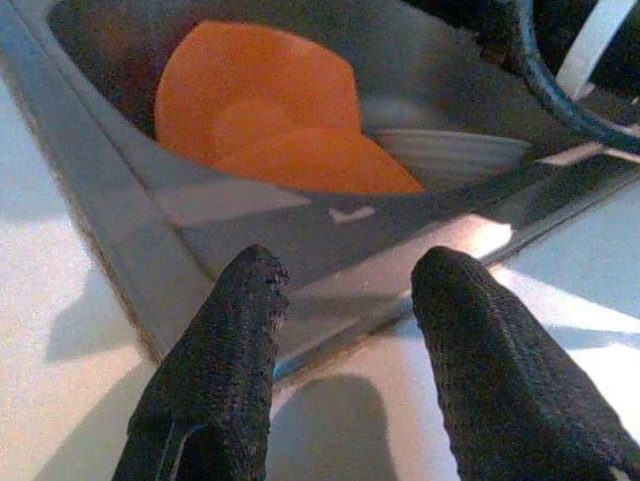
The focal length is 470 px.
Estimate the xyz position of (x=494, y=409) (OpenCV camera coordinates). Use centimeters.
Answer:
(2.4, 2.3, 6.5)

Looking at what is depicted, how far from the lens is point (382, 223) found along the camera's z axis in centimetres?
14.9

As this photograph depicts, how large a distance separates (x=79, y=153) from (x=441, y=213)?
133 millimetres

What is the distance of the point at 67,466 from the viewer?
0.311 feet

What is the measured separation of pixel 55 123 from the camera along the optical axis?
7.28 inches

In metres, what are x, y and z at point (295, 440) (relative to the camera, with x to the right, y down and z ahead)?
(-0.005, 0.044, 0.102)

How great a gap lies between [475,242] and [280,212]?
62 millimetres

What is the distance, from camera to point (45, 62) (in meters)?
0.231

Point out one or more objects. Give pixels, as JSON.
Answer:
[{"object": "pale bowl", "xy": [441, 154]}]

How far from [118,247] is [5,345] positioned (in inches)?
1.47

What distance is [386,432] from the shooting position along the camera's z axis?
0.107 meters

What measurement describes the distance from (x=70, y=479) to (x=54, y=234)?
0.255 feet

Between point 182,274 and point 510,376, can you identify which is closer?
point 510,376

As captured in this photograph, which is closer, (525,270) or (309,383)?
(309,383)

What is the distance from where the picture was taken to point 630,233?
186mm

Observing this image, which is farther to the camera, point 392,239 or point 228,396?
point 392,239

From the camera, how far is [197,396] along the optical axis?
0.061 m

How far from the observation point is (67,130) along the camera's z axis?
0.181 m
